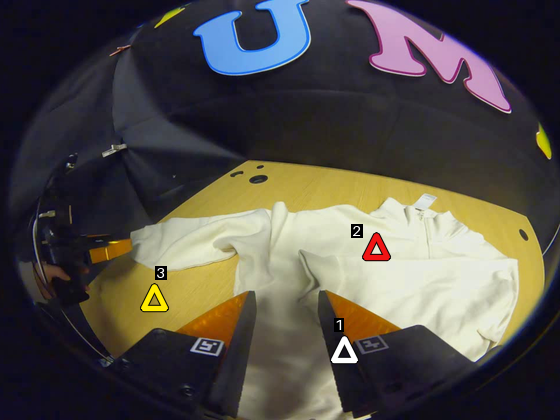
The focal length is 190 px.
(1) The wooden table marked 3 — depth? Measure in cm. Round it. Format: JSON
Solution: {"result_cm": 24}
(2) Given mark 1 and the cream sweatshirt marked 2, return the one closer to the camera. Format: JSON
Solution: {"result": "mark 1"}
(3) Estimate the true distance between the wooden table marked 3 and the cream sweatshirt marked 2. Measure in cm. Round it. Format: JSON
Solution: {"result_cm": 40}
